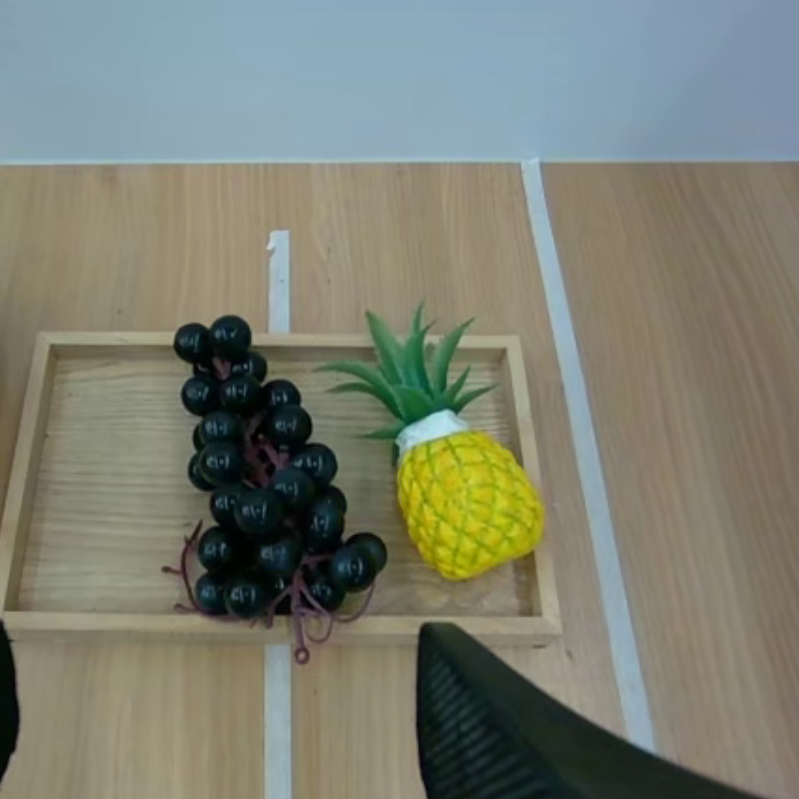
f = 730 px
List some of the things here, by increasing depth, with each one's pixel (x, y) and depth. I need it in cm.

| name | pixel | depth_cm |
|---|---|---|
| yellow toy pineapple | [467, 507] | 30.9 |
| black grape bunch | [276, 544] | 31.3 |

